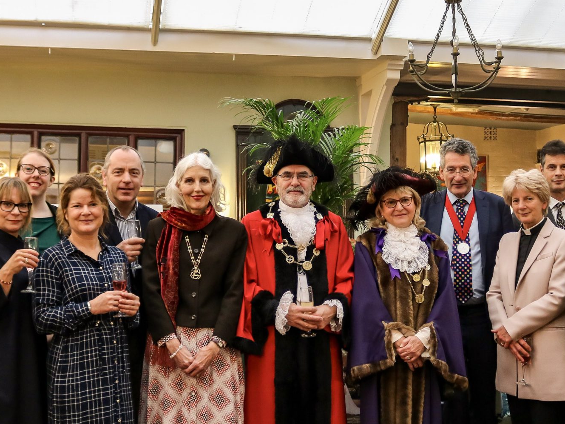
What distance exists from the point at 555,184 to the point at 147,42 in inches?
174

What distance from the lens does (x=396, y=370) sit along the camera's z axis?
10.6 ft

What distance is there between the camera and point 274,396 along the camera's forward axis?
316 cm

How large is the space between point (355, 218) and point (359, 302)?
521mm

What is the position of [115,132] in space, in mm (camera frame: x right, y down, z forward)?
(-1777, -843, 7878)

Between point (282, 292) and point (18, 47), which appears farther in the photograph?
point (18, 47)

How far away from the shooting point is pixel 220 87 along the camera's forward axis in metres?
8.01

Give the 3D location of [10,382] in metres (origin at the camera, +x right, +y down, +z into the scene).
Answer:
(-1.04, 0.65, 2.87)

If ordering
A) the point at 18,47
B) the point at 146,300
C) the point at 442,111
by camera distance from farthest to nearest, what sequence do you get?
1. the point at 442,111
2. the point at 18,47
3. the point at 146,300

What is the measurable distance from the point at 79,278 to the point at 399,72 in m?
5.35

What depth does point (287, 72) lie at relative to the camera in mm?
7984

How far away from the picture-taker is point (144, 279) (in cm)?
308

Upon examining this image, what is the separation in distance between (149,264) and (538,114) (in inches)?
394

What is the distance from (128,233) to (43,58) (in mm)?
4538

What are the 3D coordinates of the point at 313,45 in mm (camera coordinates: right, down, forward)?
(311, -1662, 7339)

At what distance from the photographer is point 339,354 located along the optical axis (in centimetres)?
330

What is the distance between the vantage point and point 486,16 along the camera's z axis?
731 cm

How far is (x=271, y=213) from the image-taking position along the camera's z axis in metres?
3.31

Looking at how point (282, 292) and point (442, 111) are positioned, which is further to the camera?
point (442, 111)

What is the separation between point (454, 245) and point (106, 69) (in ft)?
16.8

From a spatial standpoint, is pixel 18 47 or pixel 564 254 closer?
pixel 564 254

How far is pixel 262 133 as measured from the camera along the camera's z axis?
7.99 m

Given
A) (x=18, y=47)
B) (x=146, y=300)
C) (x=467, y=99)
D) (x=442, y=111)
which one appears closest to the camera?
(x=146, y=300)
